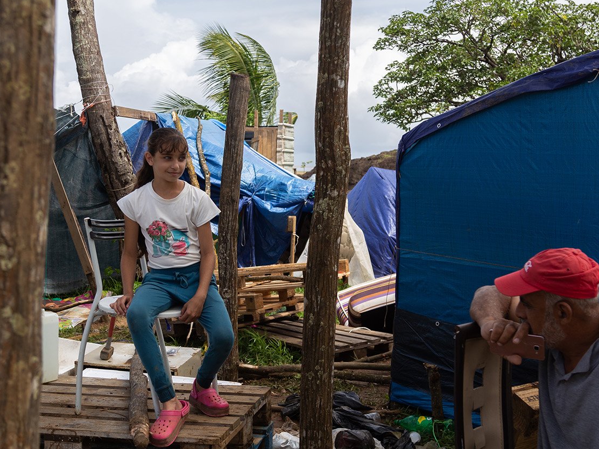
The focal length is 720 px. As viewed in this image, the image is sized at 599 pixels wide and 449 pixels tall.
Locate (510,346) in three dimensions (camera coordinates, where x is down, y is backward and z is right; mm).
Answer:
(415, -2465, 721)

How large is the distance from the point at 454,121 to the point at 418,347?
1.94 meters

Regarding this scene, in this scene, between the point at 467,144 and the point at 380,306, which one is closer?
the point at 467,144

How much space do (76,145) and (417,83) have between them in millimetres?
11295

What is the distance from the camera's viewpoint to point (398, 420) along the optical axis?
19.5 ft

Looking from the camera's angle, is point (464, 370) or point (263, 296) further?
point (263, 296)

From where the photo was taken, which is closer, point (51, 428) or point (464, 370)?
point (464, 370)

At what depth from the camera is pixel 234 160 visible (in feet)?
21.1

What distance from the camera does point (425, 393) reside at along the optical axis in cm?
610

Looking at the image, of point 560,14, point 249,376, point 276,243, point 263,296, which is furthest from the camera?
point 560,14

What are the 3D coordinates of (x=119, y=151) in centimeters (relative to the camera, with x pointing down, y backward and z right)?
(-101, -990, -250)

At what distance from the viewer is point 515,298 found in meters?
2.69

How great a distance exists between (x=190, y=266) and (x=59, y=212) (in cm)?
710

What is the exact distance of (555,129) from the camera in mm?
5191

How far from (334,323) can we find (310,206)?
792 centimetres

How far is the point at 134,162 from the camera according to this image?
11979 mm

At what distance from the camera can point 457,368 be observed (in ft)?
8.29

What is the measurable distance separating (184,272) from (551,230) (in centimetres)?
275

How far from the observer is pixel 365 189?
1450 centimetres

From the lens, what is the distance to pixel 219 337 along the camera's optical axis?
402 centimetres

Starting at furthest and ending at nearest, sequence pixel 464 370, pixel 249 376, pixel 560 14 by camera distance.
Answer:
pixel 560 14
pixel 249 376
pixel 464 370

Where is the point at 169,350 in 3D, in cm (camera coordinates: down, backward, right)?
(112, -645, -117)

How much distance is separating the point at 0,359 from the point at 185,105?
1899 centimetres
